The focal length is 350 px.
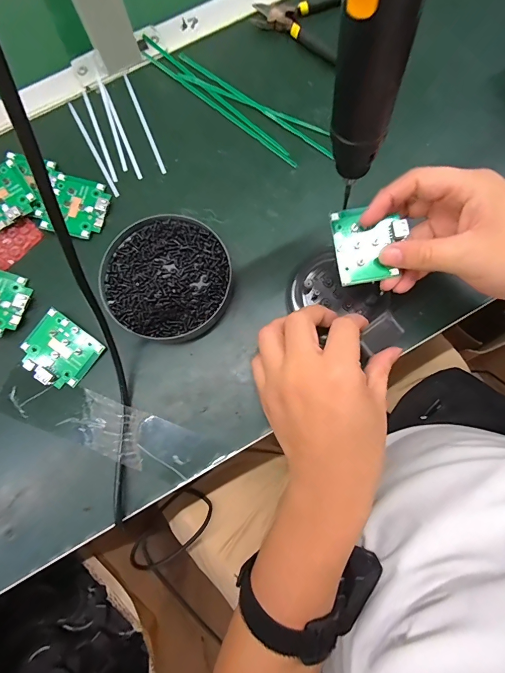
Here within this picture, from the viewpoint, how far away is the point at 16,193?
33.7 centimetres

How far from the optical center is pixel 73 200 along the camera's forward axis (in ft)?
1.12

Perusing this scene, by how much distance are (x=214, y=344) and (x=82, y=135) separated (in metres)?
0.26

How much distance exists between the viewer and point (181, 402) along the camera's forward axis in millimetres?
305

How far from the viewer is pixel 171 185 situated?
350 millimetres

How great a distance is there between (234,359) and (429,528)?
0.21 metres

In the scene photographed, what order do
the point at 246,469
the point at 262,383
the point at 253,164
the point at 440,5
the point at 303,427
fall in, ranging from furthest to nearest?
1. the point at 440,5
2. the point at 246,469
3. the point at 253,164
4. the point at 262,383
5. the point at 303,427

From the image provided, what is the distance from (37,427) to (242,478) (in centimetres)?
25.0

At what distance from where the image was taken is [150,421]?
301mm

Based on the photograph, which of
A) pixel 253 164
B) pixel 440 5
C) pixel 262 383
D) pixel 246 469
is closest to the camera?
pixel 262 383

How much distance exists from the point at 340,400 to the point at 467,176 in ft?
0.57

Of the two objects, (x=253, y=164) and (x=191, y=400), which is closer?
(x=191, y=400)

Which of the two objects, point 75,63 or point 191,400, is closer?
point 191,400

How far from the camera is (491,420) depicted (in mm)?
413

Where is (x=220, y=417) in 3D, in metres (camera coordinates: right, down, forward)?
(-0.028, 0.069, 0.304)

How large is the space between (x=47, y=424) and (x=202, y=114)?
336mm

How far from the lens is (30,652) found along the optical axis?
0.68 meters

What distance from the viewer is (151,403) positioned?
30.4cm

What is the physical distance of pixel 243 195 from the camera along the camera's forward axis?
34.9 cm

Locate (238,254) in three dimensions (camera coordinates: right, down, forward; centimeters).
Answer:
(-1.4, -7.8, 33.5)

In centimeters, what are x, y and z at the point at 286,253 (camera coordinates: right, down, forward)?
(3.2, -7.7, 32.9)

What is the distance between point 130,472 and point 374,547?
0.22 metres

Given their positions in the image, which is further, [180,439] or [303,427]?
[180,439]
